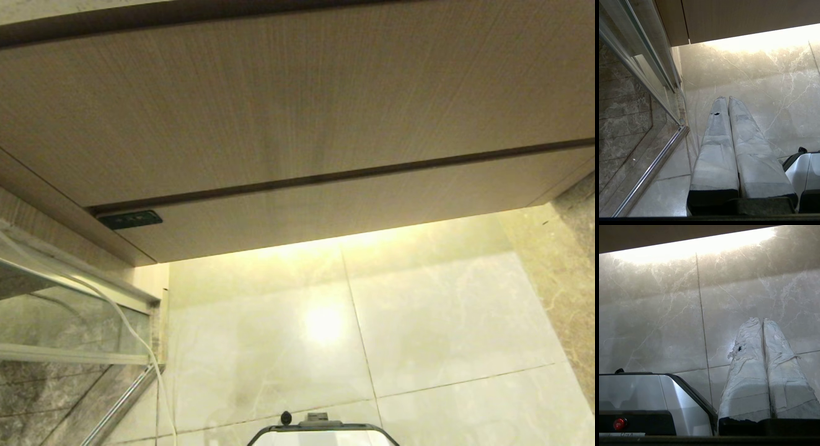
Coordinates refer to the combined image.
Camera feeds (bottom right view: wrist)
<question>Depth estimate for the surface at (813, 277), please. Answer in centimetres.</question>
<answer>roughly 76.1 cm</answer>
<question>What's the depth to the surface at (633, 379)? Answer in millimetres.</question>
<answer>roughly 537 mm</answer>
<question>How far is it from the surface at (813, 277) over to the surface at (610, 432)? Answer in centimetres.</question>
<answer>roughly 85.2 cm</answer>
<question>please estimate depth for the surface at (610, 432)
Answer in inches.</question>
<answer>roughly 20.7 in</answer>
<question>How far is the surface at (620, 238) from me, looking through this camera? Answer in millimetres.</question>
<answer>roughly 641 mm</answer>
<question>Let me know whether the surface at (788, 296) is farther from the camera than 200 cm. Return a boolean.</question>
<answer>false</answer>
